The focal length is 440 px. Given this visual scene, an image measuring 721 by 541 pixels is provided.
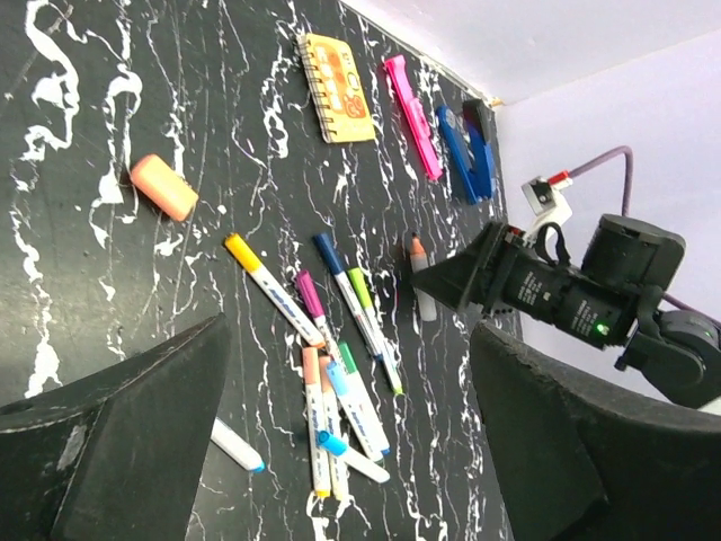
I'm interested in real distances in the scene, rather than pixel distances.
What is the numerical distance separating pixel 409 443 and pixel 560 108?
0.659 metres

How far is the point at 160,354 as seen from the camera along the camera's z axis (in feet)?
0.354

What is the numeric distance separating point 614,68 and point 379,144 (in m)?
0.517

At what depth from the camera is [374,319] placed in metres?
0.440

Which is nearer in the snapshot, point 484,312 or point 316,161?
point 316,161

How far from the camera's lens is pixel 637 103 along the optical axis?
71.7 centimetres

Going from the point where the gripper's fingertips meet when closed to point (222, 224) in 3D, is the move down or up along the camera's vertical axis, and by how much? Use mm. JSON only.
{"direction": "up", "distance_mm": 55}

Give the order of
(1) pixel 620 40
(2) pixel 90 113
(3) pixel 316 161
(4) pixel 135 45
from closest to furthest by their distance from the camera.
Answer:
(2) pixel 90 113 → (4) pixel 135 45 → (3) pixel 316 161 → (1) pixel 620 40

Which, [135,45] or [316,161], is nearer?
[135,45]

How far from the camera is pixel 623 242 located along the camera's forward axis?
1.228 ft

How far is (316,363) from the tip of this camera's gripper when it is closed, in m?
0.230

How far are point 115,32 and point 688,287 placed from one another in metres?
0.783

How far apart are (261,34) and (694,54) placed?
0.682 m

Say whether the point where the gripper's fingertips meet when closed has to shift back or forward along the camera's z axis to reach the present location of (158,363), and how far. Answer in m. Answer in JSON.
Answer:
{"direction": "back", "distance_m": 0.048}

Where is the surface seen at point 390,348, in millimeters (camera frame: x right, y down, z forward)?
(40, 80, 470)

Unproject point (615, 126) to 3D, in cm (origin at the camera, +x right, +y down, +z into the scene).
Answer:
(44.3, -24.7, 73.5)

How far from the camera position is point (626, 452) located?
0.063m

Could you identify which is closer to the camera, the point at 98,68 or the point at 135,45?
the point at 98,68

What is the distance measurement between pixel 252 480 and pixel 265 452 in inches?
0.83

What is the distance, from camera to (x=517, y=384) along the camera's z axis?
0.343 ft

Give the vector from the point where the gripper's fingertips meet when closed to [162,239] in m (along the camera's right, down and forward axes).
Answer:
(-0.124, -0.041, 0.143)

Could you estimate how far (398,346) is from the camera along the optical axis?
482mm

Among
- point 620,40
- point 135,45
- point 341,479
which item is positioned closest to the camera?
point 135,45

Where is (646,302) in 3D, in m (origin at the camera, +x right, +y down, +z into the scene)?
(0.251, 0.025, 0.373)

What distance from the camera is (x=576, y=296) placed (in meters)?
0.407

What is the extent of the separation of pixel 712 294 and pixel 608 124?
315mm

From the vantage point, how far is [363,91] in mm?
496
